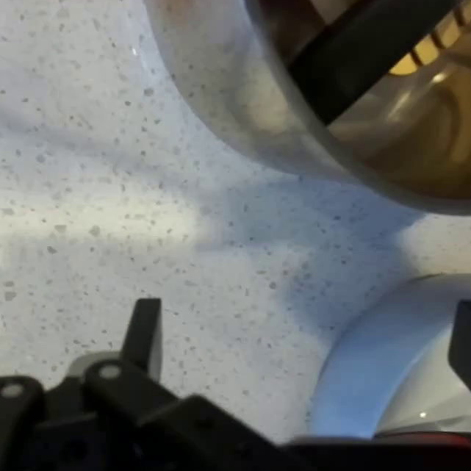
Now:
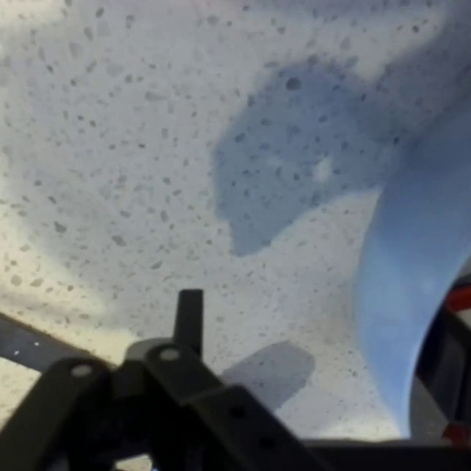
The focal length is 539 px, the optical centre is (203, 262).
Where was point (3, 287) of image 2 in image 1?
hidden
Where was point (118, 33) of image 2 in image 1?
[178, 243]
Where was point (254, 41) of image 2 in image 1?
[254, 257]
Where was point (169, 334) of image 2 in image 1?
on the gripper
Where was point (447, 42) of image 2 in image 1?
[362, 272]
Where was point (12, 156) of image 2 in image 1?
[93, 310]
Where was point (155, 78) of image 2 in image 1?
[194, 271]
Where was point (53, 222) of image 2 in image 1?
hidden
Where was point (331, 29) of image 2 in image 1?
[298, 257]
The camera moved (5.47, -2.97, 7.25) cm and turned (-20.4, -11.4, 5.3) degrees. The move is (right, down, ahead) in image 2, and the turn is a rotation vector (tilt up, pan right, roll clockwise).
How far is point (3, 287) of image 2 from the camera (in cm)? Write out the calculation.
Same point in image 1: hidden, so can't triangulate
Depth by eye ≈ 18.3 cm
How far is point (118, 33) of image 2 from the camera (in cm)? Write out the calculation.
Same point in image 1: (178, 243)
Lens distortion: small
With the camera's turn undone = (178, 243) rotated by (20.4, 11.4, -5.3) degrees = (278, 35)
Disparity in x = 278 - 118 = 160 px
Pixels from centre = 278 - 203 = 75 px
Depth = (focal length * move right - pixels from centre * move ahead) / disparity = (539 * 5.47 - 75 * 7.25) / 160 = (2948.33 - 543.75) / 160 = 2404.58 / 160 = 15.0 cm
